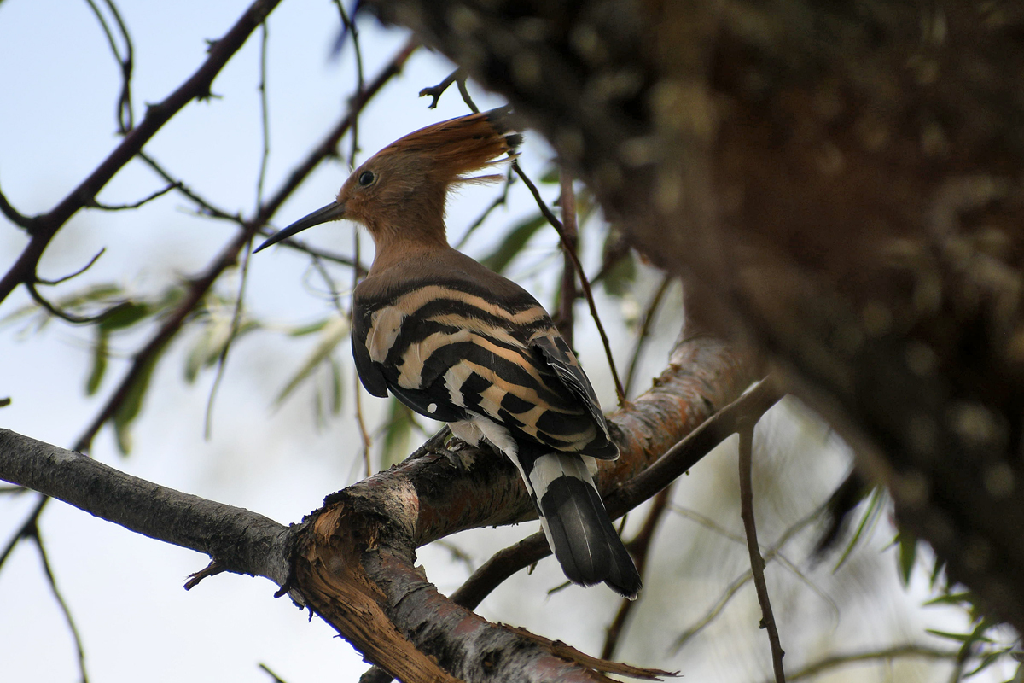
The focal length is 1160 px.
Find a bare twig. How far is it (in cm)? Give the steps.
Pixel: (231, 250)
Endpoints: (75, 446), (413, 41)
Apparent span = sqrt((413 - 75)^2 + (446 - 41)^2) = 528 px
Actual span ≈ 31.4 cm
Distance = focal length * actual span / apparent span = 1160 * 31.4 / 528 = 69.0 cm
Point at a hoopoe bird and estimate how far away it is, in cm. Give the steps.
Pixel: (477, 338)
Endpoints: (379, 154), (629, 596)
Apparent span = sqrt((629 - 379)^2 + (596 - 154)^2) = 508 px
Actual span ≈ 25.3 cm
Distance = focal length * actual span / apparent span = 1160 * 25.3 / 508 = 57.8 cm
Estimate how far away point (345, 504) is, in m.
0.420
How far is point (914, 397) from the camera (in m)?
0.283
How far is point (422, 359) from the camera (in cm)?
56.8
